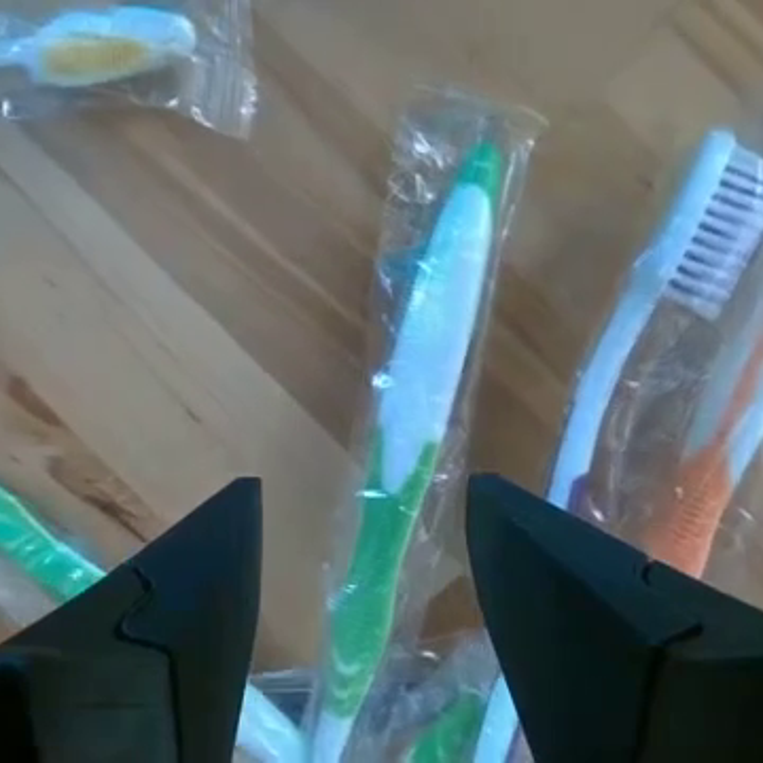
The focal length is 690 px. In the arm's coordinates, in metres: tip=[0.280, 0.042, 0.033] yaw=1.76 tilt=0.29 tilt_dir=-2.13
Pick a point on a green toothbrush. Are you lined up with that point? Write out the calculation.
Green toothbrush: pixel (420, 403)
Going straight down, the gripper lands at: (390, 463)
Offset right in the image: about 0.005 m
Offset up in the image: about 0.011 m
Image right, in the arm's axes = (cos(yaw), sin(yaw)) = (cos(1.76), sin(1.76)) = (-0.188, 0.982)
Image up, in the arm's axes = (-sin(yaw), cos(yaw)) = (-0.982, -0.188)
Move = offset right * image right + offset up * image up = 0.005 * (-0.188, 0.982) + 0.011 * (-0.982, -0.188) = (-0.012, 0.003) m
New position = tip + move = (0.280, 0.042) + (-0.012, 0.003) = (0.268, 0.045) m
Length of the move = sqrt((-0.012)^2 + 0.003^2) = 0.012 m
Lined up (within 0.02 m)? 0.012 < 0.02, so yes
